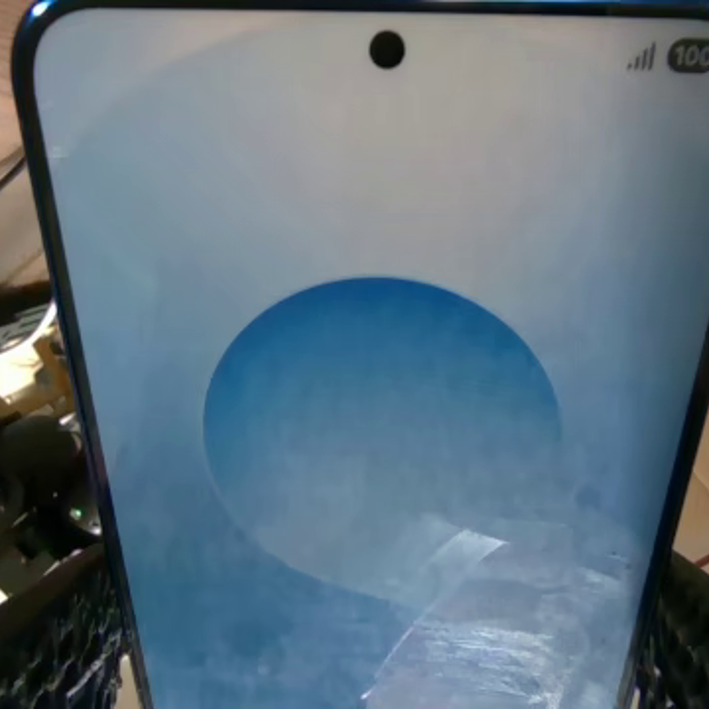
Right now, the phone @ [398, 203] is 0.06 metres from the gripper tips.
